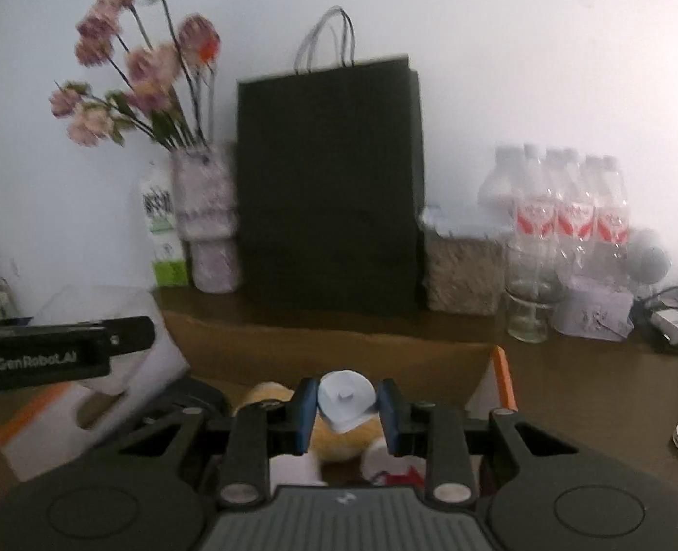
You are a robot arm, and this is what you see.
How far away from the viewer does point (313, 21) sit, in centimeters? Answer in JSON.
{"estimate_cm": 47.6}
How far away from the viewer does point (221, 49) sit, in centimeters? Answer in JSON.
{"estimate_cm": 53.4}
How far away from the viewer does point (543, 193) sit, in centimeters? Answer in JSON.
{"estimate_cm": 43.2}
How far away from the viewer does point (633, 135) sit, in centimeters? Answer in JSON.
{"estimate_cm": 37.6}
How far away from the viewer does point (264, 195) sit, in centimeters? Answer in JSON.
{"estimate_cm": 48.8}
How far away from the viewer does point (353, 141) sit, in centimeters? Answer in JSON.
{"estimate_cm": 42.2}
